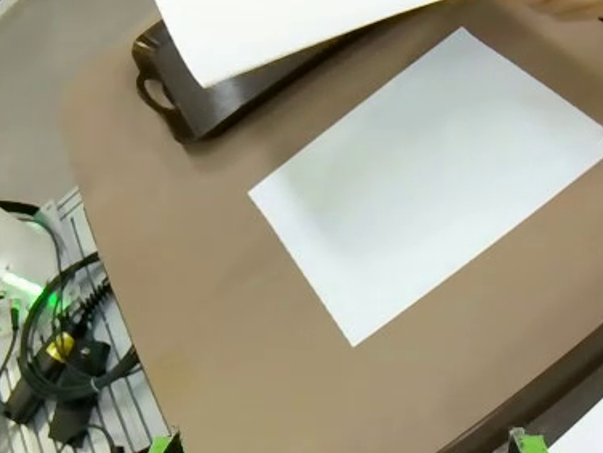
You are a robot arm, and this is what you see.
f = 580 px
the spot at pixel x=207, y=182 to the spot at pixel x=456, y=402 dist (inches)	14.3
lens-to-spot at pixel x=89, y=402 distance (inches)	28.5
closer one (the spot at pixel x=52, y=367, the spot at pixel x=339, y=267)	spot at pixel x=339, y=267
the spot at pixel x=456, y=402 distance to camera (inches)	16.3
